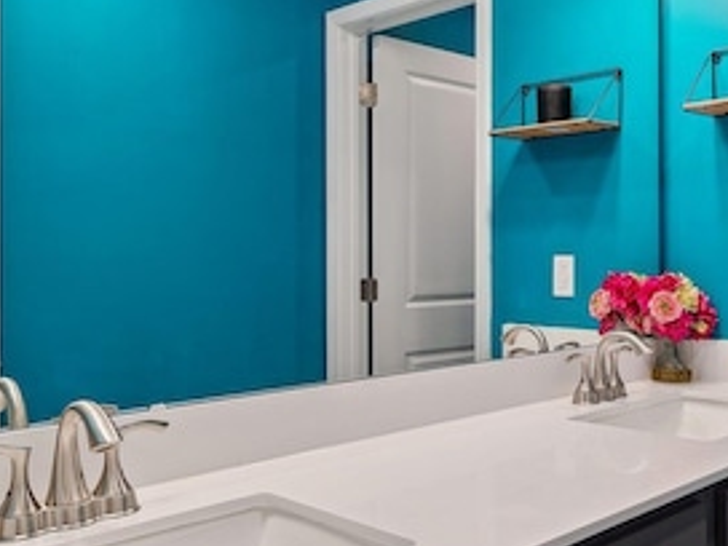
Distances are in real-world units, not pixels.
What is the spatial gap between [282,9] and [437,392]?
735mm

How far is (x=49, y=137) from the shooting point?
120cm

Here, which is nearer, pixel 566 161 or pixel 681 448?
pixel 681 448

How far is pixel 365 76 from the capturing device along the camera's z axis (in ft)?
4.86

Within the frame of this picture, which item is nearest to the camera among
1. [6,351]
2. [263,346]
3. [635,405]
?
[6,351]

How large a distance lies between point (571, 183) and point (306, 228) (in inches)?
30.7

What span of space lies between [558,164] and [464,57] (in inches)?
14.9

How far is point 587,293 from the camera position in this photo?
6.38 ft

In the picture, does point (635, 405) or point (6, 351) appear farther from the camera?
point (635, 405)

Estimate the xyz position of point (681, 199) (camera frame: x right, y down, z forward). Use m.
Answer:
(0.79, -0.18, 2.01)

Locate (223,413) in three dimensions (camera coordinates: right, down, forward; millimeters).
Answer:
(-201, 209, 1341)

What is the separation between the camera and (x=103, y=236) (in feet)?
4.11

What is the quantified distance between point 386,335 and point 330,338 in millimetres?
136

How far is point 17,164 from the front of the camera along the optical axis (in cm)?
118

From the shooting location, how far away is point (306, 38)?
1411 mm

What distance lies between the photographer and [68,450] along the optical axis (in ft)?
3.64

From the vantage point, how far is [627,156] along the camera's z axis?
2002mm

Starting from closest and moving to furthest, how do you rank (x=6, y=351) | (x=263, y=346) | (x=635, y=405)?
(x=6, y=351) < (x=263, y=346) < (x=635, y=405)

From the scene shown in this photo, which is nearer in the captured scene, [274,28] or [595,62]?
[274,28]

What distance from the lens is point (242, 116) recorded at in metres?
1.35

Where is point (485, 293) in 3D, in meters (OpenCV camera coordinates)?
(0.26, 0.04, 1.77)

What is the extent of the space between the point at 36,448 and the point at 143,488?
15 cm

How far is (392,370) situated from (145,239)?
0.51 metres
